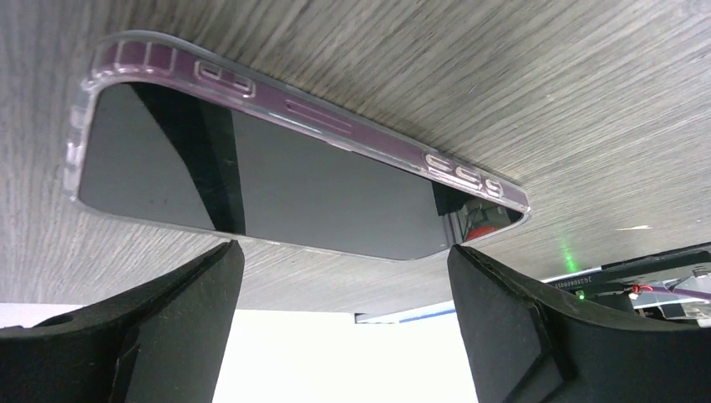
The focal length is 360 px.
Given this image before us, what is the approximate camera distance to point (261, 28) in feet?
0.222

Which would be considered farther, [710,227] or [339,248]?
[710,227]

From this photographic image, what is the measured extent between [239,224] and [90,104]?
0.067 m

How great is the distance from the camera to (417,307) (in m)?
0.477

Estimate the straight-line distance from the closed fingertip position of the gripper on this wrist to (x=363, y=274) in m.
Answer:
0.125

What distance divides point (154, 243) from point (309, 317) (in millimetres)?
353

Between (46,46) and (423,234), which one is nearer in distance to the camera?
(46,46)

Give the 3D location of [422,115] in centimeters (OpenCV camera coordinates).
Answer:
(1.8, -2.3, 9.7)

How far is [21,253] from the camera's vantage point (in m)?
0.168

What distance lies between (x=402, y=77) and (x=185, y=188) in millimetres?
68

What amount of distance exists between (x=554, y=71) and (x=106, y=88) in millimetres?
96

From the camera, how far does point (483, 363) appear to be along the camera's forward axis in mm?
111

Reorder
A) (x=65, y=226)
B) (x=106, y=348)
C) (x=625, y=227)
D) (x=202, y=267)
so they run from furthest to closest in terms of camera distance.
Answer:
1. (x=625, y=227)
2. (x=65, y=226)
3. (x=202, y=267)
4. (x=106, y=348)

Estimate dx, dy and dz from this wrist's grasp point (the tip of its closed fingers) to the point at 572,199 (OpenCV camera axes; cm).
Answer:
(10.2, -2.0, 1.4)

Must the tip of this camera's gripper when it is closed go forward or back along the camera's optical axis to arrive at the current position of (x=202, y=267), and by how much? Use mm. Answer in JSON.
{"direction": "back", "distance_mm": 41}

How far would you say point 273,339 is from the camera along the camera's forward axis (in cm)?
44.7

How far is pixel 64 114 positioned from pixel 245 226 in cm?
6.2

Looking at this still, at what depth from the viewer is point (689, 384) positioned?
0.158 ft

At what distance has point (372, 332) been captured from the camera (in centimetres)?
56.0

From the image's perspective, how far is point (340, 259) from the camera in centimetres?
22.1

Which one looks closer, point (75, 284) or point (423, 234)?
point (423, 234)

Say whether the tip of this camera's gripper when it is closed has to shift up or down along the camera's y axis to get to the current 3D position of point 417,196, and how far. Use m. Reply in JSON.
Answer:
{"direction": "up", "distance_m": 0.020}

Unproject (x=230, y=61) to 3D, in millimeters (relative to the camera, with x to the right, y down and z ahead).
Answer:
(-26, -29, 74)

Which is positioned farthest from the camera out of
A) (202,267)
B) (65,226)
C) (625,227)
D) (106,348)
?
(625,227)

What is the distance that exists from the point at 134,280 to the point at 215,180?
0.175m

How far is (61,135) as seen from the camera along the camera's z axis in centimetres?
9.2

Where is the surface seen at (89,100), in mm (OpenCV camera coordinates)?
(-51, -19, 68)
